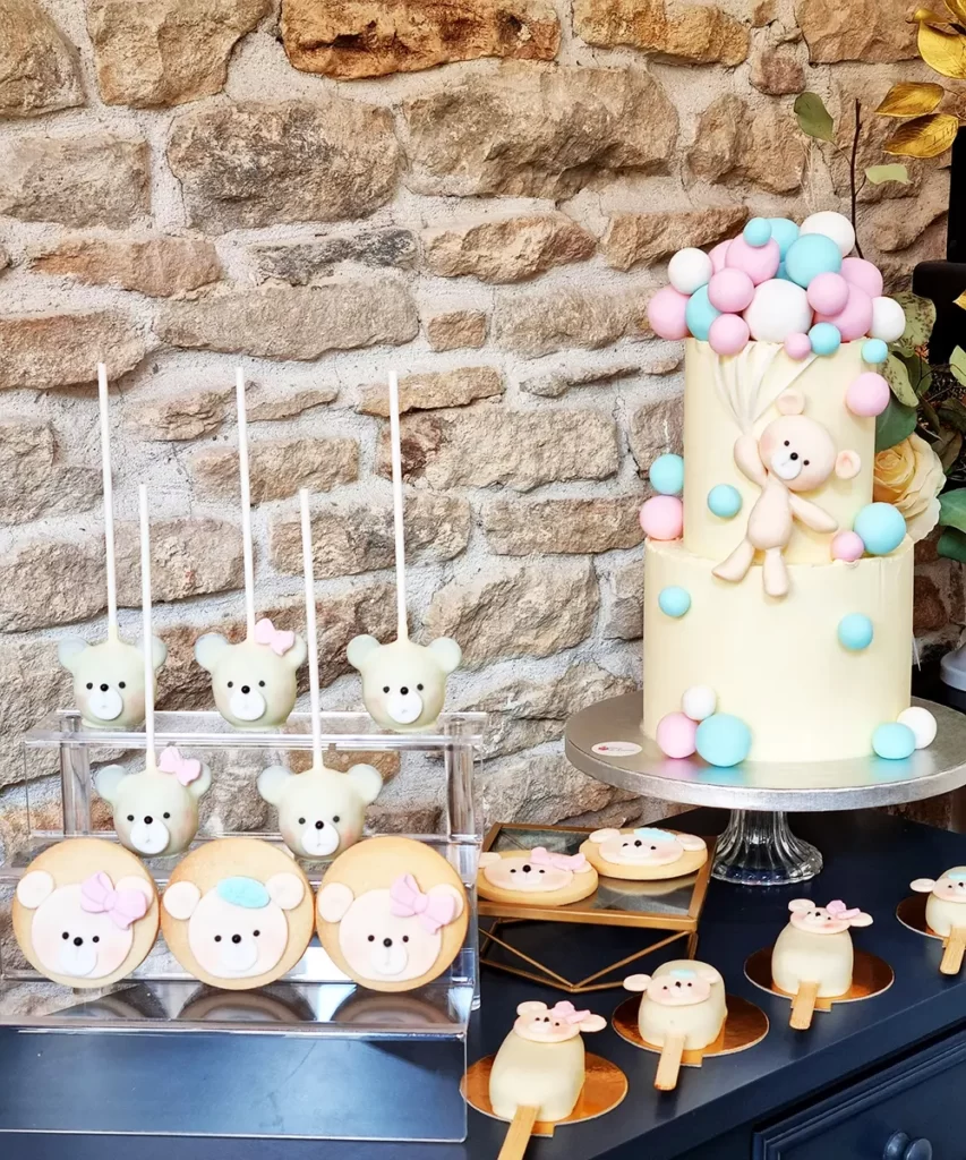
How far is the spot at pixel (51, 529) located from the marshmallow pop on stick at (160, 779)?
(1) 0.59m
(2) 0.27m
2
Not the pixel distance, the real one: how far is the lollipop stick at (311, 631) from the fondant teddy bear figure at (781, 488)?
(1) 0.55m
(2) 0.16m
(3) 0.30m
3
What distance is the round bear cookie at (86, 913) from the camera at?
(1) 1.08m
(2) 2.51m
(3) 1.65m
1
